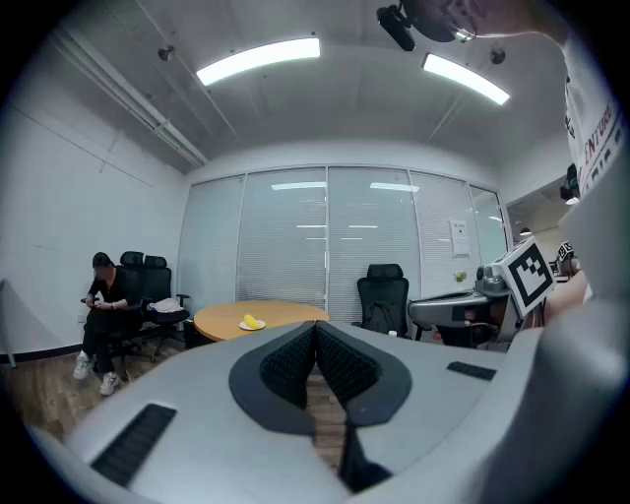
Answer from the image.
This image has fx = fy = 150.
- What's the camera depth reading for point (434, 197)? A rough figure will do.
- 5 feet
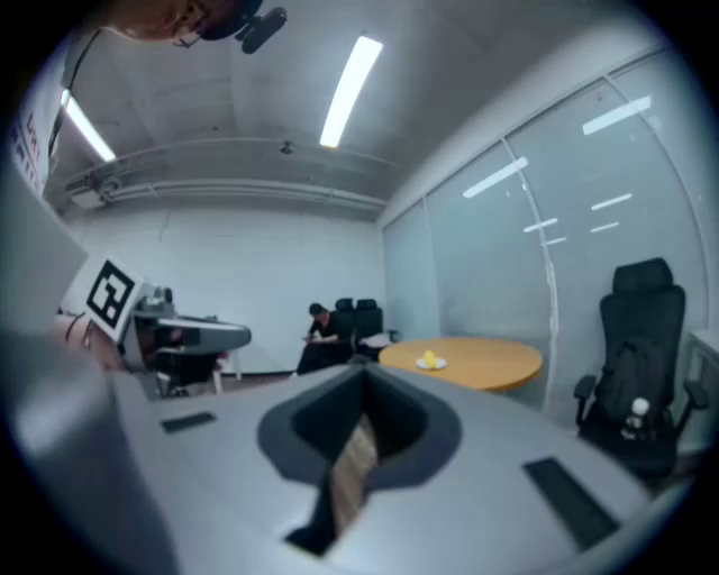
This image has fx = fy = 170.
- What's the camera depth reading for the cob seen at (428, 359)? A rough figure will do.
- 3 feet
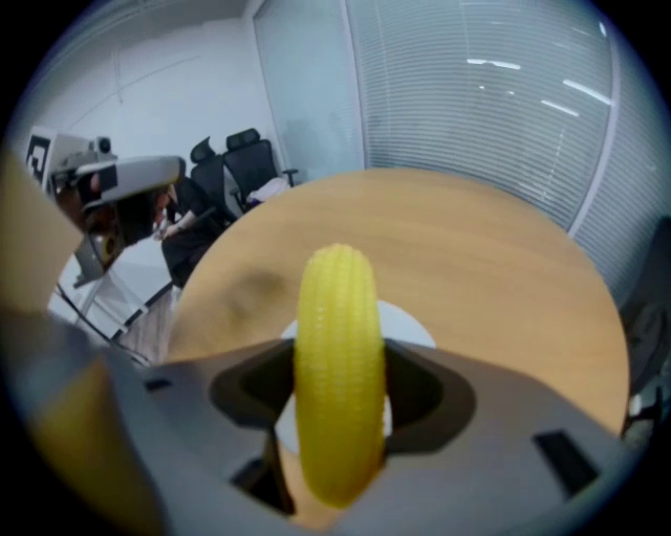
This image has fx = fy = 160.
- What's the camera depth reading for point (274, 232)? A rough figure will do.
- 1 foot
